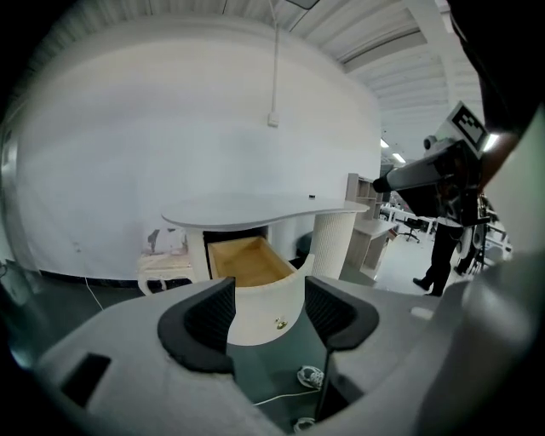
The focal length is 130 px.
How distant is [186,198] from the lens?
0.759 m

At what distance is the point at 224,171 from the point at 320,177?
0.880m

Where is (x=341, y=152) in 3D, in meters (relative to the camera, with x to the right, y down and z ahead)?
(0.754, -0.701, 1.236)

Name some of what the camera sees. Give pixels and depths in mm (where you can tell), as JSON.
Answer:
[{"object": "small brass knob", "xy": [279, 324]}, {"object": "drawer", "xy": [250, 259], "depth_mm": 508}]

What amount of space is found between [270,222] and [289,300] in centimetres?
22.5

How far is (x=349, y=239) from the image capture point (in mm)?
849

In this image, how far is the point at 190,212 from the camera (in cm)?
38.7

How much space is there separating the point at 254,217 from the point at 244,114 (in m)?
0.838

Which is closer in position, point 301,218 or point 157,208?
point 157,208

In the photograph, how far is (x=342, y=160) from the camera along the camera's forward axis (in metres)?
1.273

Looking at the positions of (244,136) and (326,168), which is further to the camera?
(326,168)

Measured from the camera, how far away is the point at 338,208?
63.0 cm

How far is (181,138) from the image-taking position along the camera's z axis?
25.46 inches

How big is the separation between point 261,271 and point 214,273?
0.175 metres

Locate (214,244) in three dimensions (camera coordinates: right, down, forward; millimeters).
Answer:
(-221, 108, 456)

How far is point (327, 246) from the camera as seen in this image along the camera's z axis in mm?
854

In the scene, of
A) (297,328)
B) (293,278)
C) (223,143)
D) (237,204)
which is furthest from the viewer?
(223,143)

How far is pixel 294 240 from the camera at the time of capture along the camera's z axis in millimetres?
1235
